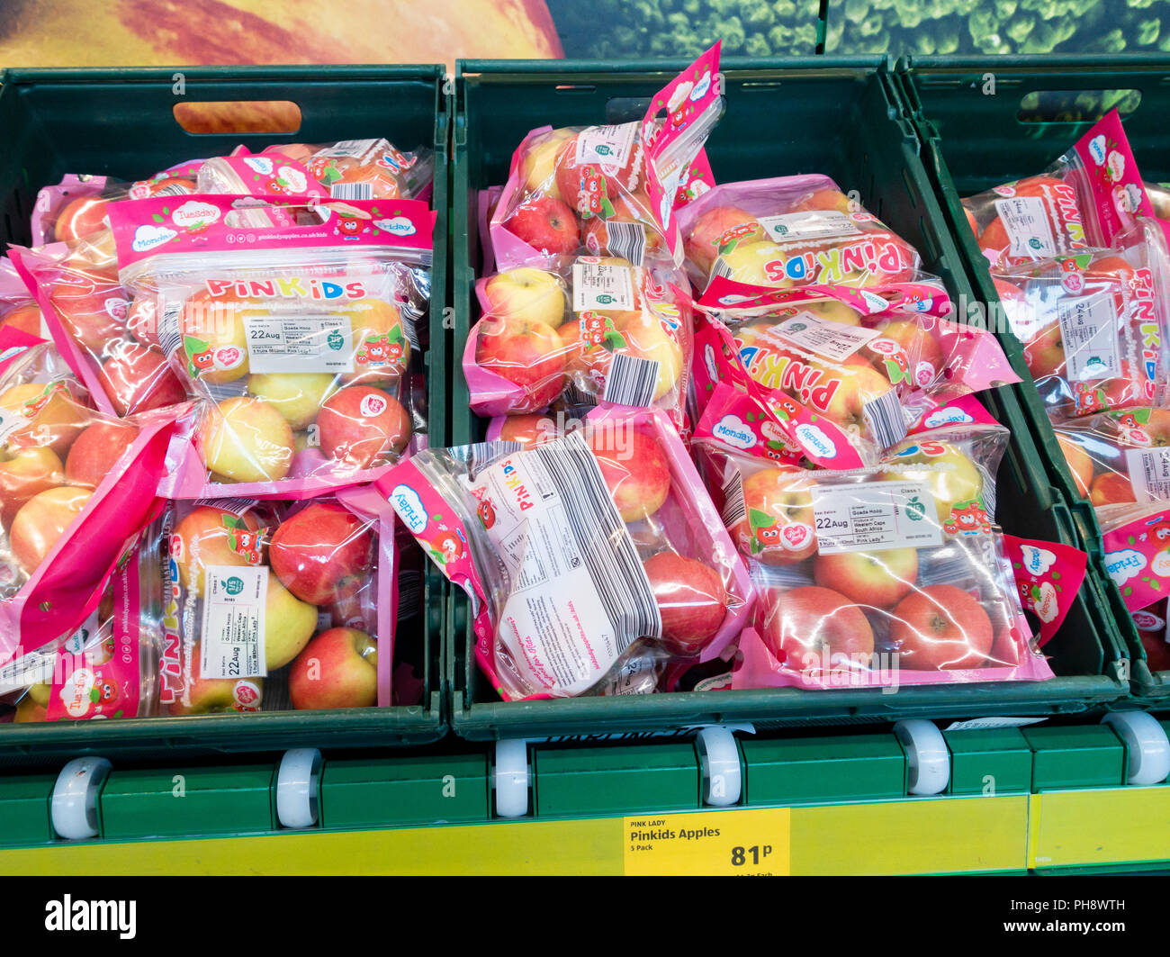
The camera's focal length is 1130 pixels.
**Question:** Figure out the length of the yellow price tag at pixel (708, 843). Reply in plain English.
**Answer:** Based on the photo, the length of the yellow price tag at pixel (708, 843) is estimated at 86 millimeters.

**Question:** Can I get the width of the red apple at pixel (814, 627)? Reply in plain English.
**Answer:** The real-world width of the red apple at pixel (814, 627) is close to 60 millimeters.

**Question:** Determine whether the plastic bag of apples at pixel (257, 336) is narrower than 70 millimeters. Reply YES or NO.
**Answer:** NO.

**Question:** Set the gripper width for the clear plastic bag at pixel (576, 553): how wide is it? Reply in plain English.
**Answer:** The span of the clear plastic bag at pixel (576, 553) from edge to edge is 211 millimeters.

